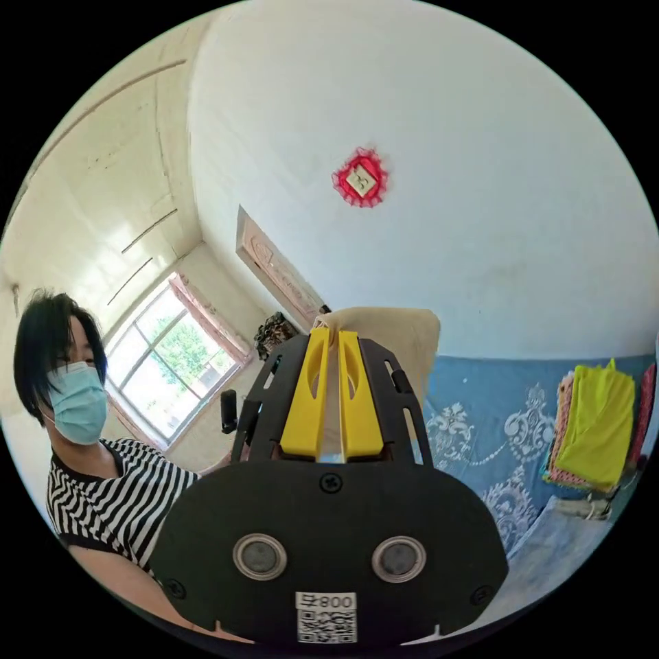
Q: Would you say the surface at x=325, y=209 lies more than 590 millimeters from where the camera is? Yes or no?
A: yes
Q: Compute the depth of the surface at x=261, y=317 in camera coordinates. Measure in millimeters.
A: 3309 millimeters
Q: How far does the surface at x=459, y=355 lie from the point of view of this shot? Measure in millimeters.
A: 993 millimeters
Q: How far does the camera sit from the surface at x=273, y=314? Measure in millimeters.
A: 3027 millimeters
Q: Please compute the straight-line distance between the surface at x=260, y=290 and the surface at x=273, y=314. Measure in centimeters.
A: 52.1 centimeters
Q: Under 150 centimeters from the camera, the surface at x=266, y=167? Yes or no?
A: yes
